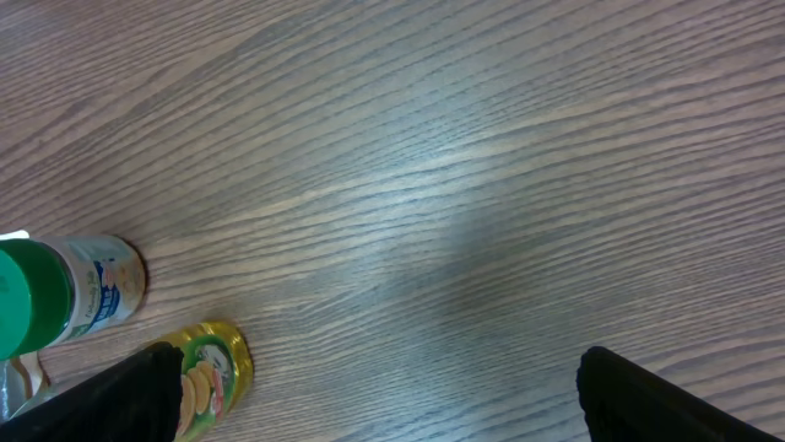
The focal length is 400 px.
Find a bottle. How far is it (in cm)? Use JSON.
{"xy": [71, 276], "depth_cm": 23.0}
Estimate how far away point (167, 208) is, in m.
0.286
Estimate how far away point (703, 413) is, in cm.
6.3
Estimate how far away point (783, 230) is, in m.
0.232
